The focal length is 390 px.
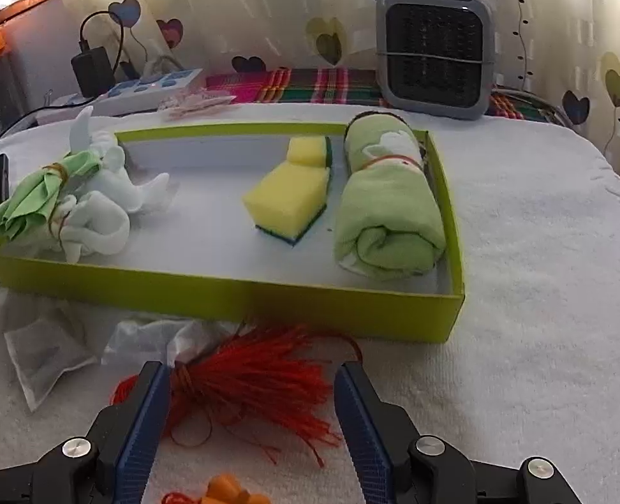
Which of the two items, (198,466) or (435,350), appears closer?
(198,466)

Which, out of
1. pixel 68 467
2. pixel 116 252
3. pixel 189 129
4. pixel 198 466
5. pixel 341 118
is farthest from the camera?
pixel 341 118

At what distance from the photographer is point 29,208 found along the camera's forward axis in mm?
187

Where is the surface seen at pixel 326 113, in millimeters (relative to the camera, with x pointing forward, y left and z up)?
(374, -19, 137)

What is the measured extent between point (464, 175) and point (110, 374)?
262 mm

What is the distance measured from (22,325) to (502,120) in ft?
1.46

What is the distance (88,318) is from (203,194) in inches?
4.55

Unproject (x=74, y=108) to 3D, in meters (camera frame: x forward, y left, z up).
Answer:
(0.441, 0.312, 0.204)

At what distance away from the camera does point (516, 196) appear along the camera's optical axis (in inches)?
9.84

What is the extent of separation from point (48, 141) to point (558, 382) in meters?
0.52

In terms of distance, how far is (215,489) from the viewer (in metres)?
0.12

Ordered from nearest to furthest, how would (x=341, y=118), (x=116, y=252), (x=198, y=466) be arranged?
1. (x=198, y=466)
2. (x=116, y=252)
3. (x=341, y=118)

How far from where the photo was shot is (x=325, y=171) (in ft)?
0.72

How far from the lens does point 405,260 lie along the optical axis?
182 millimetres

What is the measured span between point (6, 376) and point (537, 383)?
0.28m

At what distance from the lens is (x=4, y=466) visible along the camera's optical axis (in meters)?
0.12

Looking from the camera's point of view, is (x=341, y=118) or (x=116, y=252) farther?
(x=341, y=118)

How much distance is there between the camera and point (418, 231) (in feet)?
0.58

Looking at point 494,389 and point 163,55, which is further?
point 163,55

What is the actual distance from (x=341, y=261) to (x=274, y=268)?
0.122 feet

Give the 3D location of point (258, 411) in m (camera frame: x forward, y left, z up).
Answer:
(0.141, 0.019, -0.061)

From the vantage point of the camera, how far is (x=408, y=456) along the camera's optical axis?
0.07m

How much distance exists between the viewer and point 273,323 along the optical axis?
173mm
